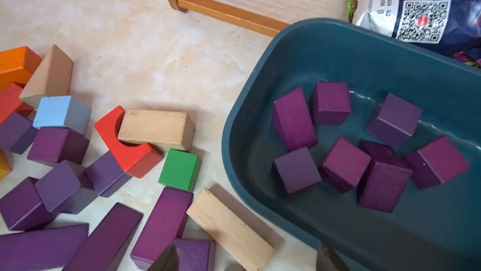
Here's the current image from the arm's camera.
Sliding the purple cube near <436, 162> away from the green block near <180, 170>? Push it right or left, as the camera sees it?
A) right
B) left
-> A)
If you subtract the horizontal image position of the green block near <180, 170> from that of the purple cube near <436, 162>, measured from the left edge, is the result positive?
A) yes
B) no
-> A)
